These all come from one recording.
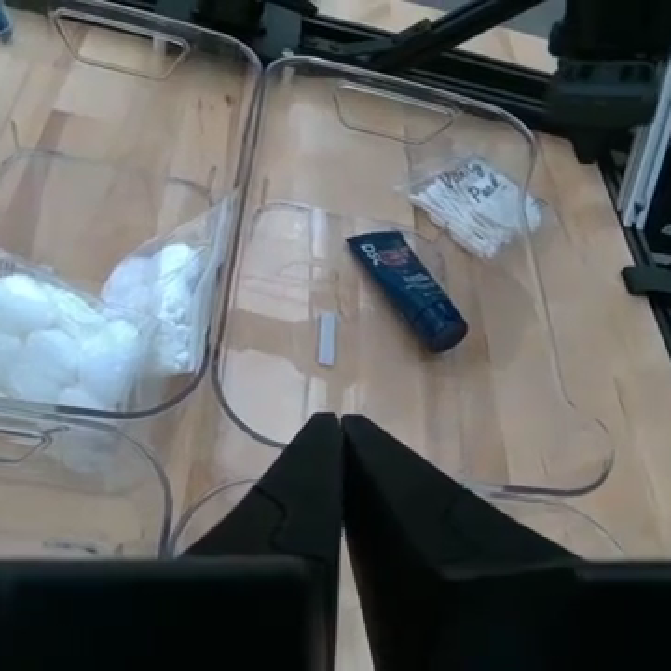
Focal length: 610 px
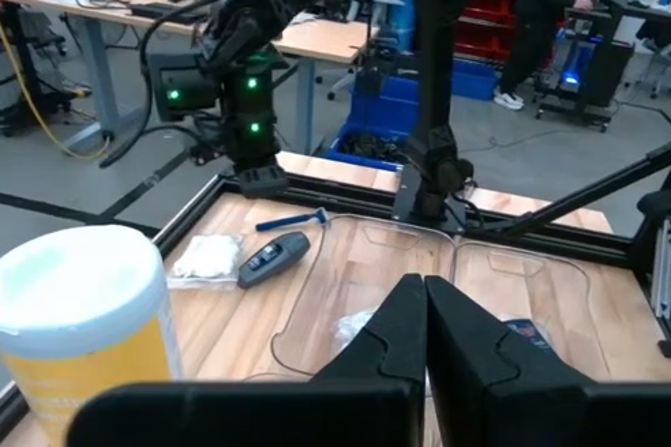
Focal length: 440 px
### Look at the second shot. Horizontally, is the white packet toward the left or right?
left

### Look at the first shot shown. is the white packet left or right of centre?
right

